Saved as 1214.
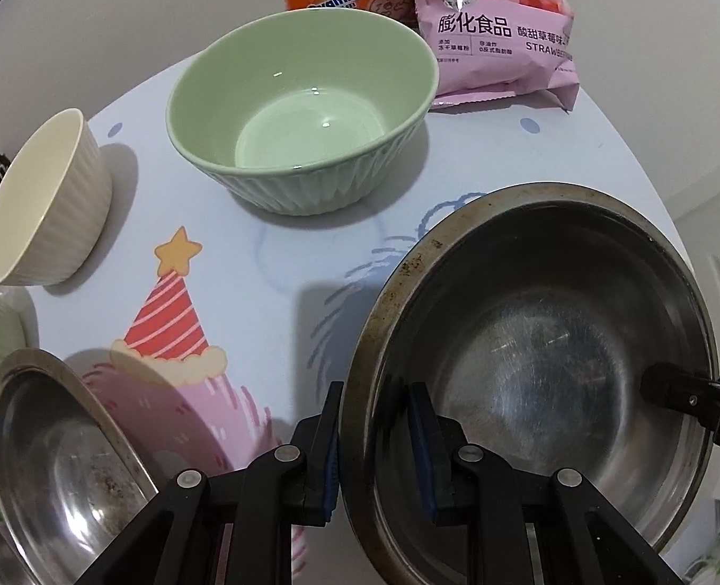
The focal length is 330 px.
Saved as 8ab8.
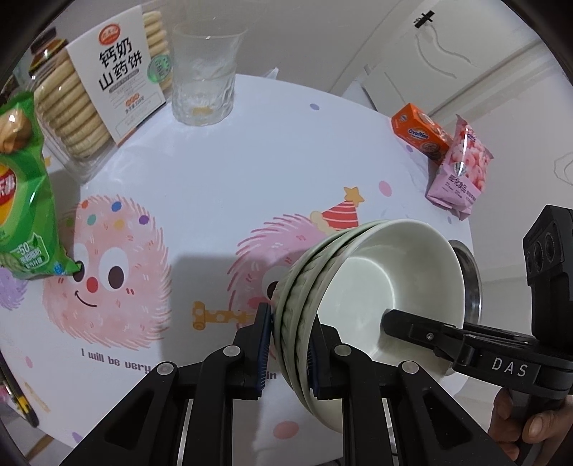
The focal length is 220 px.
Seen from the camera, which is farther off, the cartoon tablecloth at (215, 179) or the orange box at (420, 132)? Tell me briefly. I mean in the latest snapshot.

The orange box, by depth.

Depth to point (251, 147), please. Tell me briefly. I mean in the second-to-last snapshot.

170 mm or so.

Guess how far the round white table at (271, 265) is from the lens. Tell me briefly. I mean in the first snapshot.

It's 153 mm away.

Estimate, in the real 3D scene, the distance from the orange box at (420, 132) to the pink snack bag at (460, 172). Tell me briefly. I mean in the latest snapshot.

That's roughly 98 mm.

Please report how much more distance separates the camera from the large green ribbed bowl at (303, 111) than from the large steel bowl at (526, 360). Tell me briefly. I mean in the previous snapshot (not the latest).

Roughly 33 mm farther from the camera.

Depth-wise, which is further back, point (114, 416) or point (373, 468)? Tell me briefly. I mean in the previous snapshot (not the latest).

Point (114, 416), it's more distant.

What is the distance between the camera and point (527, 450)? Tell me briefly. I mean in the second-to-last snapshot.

Roughly 130 mm.

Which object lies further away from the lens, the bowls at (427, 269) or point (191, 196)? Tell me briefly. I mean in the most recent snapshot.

Point (191, 196) is deeper.

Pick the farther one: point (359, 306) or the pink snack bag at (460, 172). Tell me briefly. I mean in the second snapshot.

The pink snack bag at (460, 172), by depth.

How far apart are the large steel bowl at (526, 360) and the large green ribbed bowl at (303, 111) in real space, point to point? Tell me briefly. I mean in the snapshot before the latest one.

The distance is about 186 mm.

